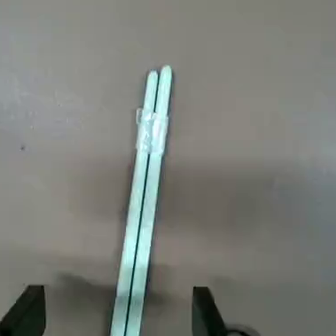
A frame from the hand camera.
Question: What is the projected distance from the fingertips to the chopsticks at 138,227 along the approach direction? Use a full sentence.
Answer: The axial distance from the jaws to the chopsticks at 138,227 is 0.8 in.

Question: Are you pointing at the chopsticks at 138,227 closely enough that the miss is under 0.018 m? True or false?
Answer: false

